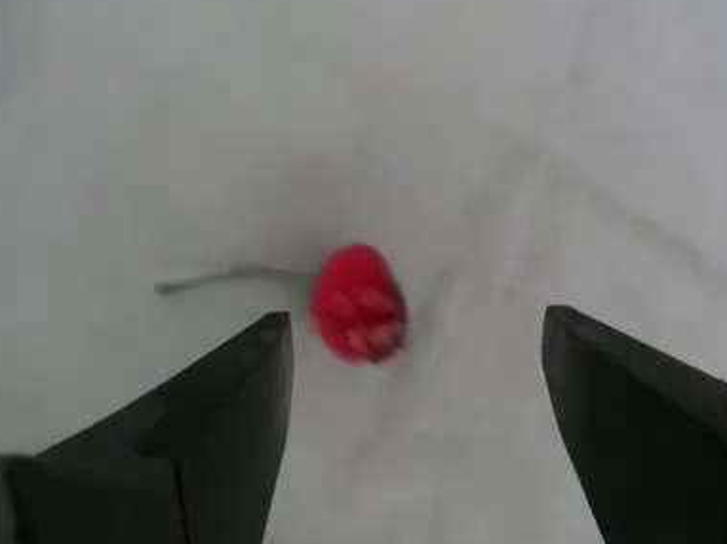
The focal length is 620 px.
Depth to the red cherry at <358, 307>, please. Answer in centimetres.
~12.5 centimetres
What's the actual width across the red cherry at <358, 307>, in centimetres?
~1.9 centimetres
